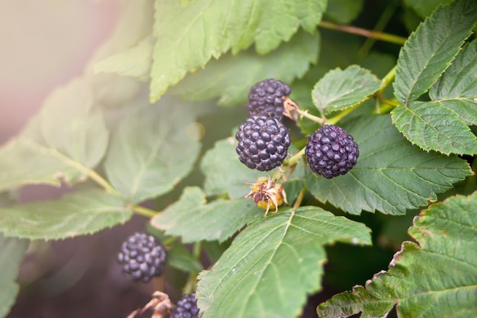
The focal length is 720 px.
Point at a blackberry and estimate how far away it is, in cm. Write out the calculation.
Pixel: (262, 142)
Opposite edges: (259, 115), (265, 170)
Span in pixels = sqrt((265 - 259)^2 + (170 - 115)^2) = 55 px
Physical span: about 2.0 cm
Distance = focal length * physical span / span in pixels = 720 * 2.0 / 55 = 26.2 cm
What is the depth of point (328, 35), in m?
0.381
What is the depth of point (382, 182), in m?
0.265
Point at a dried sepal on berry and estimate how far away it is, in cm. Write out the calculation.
Pixel: (267, 194)
Opposite edges: (249, 183), (287, 203)
Span in pixels = sqrt((287 - 249)^2 + (203 - 183)^2) = 43 px
Physical span: about 1.6 cm
Distance = focal length * physical span / span in pixels = 720 * 1.6 / 43 = 26.8 cm
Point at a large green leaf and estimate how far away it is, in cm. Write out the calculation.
Pixel: (388, 171)
Opposite edges: (306, 181), (468, 165)
Span in pixels = sqrt((468 - 306)^2 + (181 - 165)^2) = 163 px
Physical span: about 6.0 cm
Distance = focal length * physical span / span in pixels = 720 * 6.0 / 163 = 26.5 cm
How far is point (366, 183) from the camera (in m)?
0.269
